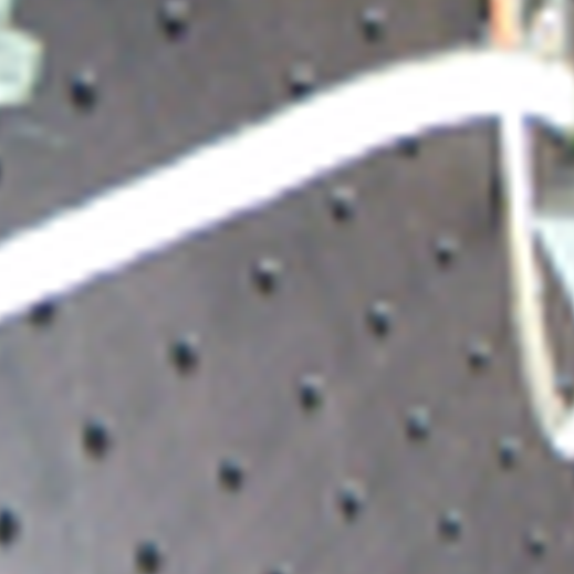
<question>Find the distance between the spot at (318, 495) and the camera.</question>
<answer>It's roughly 265 millimetres from the lens.</answer>
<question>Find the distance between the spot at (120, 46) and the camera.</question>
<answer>It's roughly 232 millimetres from the lens.</answer>
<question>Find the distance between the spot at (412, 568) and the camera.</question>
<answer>It's roughly 284 millimetres from the lens.</answer>
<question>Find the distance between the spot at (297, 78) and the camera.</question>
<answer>It's roughly 263 millimetres from the lens.</answer>
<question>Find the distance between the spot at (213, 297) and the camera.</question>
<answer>It's roughly 248 millimetres from the lens.</answer>
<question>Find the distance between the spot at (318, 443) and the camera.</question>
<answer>It's roughly 265 millimetres from the lens.</answer>
